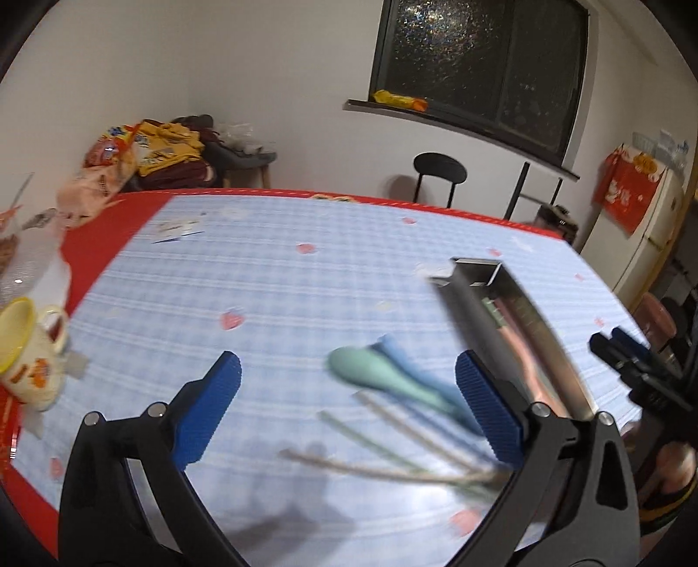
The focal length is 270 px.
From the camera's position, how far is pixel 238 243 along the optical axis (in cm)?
37.1

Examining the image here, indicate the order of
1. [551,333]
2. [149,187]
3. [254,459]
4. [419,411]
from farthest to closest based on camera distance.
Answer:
[149,187]
[551,333]
[419,411]
[254,459]

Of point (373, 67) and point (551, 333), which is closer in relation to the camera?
point (551, 333)

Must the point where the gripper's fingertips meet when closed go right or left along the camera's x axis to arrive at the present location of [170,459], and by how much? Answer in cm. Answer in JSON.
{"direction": "left", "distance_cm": 4.3}

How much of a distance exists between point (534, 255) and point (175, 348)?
657 mm

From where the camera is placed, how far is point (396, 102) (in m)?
1.008

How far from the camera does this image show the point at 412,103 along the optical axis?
1005mm

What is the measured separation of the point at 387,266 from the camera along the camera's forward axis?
1.236ft

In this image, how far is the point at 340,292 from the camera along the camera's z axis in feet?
1.053

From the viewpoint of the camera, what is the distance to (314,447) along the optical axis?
0.177m

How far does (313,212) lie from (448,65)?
4.043ft

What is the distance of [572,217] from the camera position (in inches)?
56.29

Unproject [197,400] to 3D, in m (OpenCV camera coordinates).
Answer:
(-0.048, 0.038, 0.069)

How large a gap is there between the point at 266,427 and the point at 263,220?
0.343 meters

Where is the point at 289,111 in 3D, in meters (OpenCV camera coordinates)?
(-0.265, -0.753, 1.011)

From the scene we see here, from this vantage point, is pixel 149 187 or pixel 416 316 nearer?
pixel 416 316

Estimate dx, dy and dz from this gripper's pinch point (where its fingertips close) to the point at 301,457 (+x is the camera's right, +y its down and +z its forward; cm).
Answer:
(-3.6, 10.0, 3.8)

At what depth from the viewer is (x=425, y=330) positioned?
0.292 meters

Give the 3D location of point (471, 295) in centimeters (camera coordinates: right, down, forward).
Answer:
(14.7, 1.9, 29.9)

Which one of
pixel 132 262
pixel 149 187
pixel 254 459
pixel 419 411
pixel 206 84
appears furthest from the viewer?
pixel 206 84

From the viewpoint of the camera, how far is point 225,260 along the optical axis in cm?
33.7

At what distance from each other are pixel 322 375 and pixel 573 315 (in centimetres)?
43.6

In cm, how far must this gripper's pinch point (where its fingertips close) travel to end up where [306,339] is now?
14.0

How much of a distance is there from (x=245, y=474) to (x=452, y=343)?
24.3 cm

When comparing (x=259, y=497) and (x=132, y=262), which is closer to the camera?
(x=259, y=497)

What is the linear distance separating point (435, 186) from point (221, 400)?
1371 millimetres

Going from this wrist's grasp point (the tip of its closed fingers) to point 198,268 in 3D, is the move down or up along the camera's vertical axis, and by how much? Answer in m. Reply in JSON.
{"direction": "up", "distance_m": 0.049}
